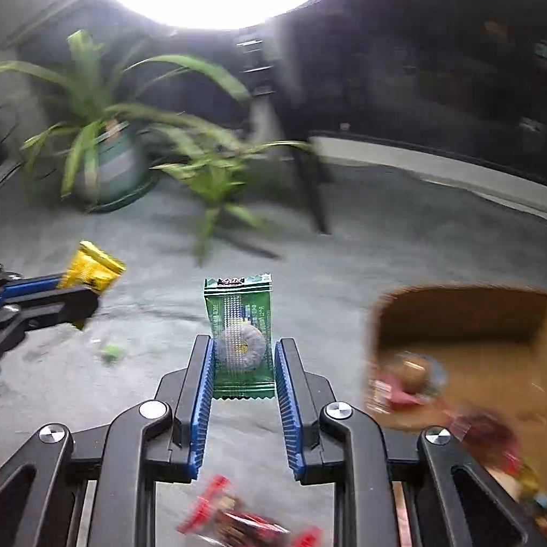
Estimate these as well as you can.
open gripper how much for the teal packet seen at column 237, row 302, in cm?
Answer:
A gripper closing on the teal packet seen at column 237, row 302 needs an opening of about 2.2 cm.
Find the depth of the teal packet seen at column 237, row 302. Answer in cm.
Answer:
Seen from the camera, the teal packet seen at column 237, row 302 lies at a depth of 12.6 cm.
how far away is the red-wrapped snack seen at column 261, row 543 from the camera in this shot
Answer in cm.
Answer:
The range from the camera to the red-wrapped snack seen at column 261, row 543 is 15.2 cm.
